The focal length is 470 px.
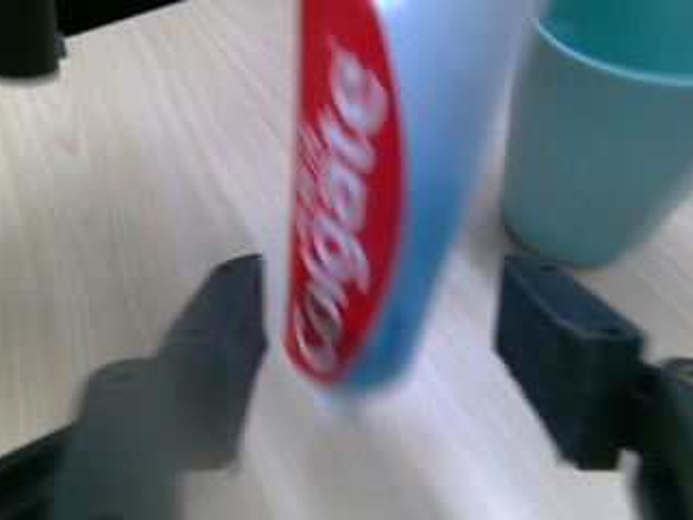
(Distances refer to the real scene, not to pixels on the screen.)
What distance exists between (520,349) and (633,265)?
0.527 ft

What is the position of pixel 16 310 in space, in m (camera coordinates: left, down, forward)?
(0.164, 0.025, 0.229)

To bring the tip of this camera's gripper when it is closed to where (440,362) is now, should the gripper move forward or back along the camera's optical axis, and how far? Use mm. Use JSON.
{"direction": "forward", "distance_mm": 84}

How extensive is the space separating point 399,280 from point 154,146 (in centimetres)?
24.6

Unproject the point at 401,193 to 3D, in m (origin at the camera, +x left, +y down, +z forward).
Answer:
(-0.012, -0.014, 0.099)

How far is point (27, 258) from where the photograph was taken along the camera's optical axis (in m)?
0.250

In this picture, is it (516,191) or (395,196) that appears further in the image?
(516,191)

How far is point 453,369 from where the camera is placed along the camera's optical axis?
19.4 cm

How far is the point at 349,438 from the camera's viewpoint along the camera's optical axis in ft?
0.595

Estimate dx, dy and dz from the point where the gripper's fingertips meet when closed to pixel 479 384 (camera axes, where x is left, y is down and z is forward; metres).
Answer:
(-0.046, 0.044, 0.077)

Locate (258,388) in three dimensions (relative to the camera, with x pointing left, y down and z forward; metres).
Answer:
(0.037, 0.054, 0.196)

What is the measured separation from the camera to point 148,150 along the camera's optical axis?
297mm

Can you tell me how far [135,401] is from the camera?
60 mm

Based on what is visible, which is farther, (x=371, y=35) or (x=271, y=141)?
(x=271, y=141)

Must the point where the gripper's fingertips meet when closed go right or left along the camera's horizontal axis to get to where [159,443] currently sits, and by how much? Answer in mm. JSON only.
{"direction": "left", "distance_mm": 30}

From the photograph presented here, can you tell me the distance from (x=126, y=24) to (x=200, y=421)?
0.439 metres

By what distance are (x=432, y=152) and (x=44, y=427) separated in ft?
0.639

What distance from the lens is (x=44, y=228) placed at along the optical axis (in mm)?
263

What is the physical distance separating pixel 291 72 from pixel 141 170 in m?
0.126

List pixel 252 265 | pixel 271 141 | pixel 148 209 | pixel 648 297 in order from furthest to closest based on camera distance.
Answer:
pixel 271 141
pixel 148 209
pixel 648 297
pixel 252 265

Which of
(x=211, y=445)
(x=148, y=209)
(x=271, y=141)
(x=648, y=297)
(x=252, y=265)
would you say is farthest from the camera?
(x=271, y=141)

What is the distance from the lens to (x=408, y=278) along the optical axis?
10.9cm

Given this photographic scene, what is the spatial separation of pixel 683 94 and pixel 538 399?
0.359ft

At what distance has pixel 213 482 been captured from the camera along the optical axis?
0.176m

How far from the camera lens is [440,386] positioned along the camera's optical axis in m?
0.190

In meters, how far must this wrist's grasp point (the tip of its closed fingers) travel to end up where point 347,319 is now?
0.011

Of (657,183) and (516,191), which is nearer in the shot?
(657,183)
